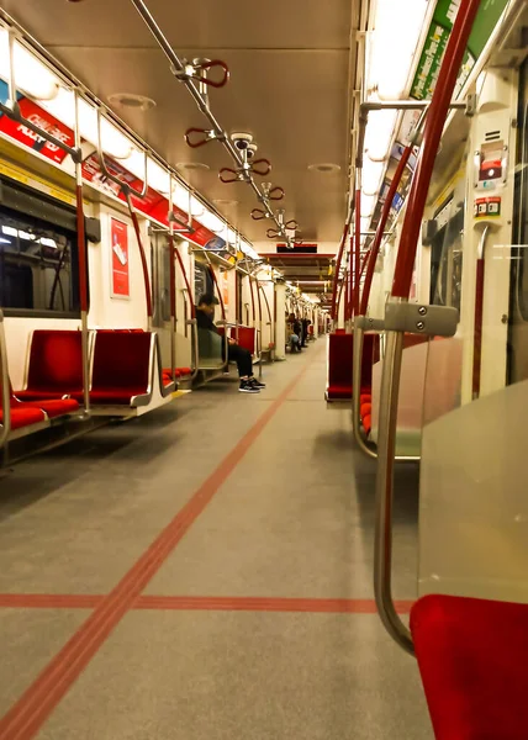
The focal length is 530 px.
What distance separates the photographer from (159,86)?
4.50 metres

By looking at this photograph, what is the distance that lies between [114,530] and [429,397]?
6.30 ft

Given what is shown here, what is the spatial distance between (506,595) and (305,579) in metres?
1.00

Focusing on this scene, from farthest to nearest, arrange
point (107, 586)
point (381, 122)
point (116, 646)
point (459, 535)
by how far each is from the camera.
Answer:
1. point (381, 122)
2. point (107, 586)
3. point (116, 646)
4. point (459, 535)

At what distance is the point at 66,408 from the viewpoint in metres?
3.52

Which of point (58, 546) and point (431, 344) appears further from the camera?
point (58, 546)

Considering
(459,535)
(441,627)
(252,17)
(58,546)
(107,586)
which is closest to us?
(441,627)

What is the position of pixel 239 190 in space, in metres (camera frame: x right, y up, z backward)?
(-0.36, 2.67, -7.85)

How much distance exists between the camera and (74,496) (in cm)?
322

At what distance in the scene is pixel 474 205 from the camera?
7.76 ft

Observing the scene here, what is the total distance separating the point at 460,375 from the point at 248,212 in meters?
8.30

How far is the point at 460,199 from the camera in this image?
2721 millimetres

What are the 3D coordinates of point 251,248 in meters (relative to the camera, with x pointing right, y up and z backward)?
(-0.31, 2.95, -12.80)

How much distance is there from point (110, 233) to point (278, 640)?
548 centimetres

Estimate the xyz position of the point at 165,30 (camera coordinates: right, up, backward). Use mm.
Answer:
(-680, 2356, -3650)

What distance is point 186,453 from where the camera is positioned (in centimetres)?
429

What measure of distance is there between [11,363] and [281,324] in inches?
429

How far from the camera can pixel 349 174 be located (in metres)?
6.40

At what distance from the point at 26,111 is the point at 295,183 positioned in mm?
4010

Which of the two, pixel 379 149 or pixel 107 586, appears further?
pixel 379 149

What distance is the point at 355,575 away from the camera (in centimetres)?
220

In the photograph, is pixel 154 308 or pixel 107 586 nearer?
pixel 107 586

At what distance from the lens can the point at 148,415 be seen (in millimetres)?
6266
